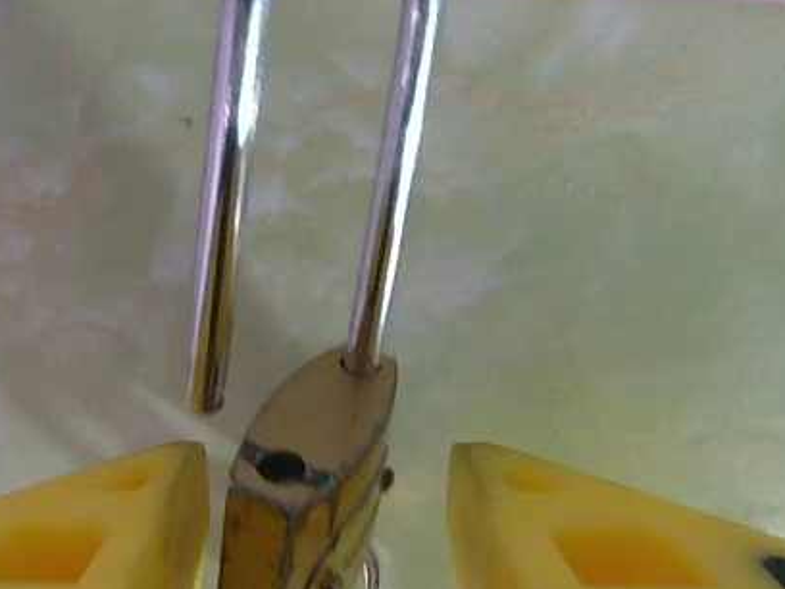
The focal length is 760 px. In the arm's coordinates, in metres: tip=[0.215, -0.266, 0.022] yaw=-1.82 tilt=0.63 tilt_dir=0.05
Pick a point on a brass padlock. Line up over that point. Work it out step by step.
Brass padlock: pixel (308, 455)
Going straight down, the gripper lands at: (326, 434)
Gap right in the picture: about 0.004 m
Gap up in the picture: about 0.002 m
Picture right, in the arm's axes = (cos(yaw), sin(yaw)) = (cos(-1.82), sin(-1.82)) = (-0.247, -0.969)
Picture up, in the arm's axes = (-sin(yaw), cos(yaw)) = (0.969, -0.247)
Move = gap right * picture right + gap up * picture up = 0.004 * (-0.247, -0.969) + 0.002 * (0.969, -0.247) = (0.001, -0.004) m
Target = tip + move = (0.215, -0.266) + (0.001, -0.004) = (0.216, -0.270) m
Distance to move = sqrt(0.001^2 + (-0.004)^2) = 0.004 m
Lined up before moving (within 0.02 m)? 0.004 < 0.02, so yes
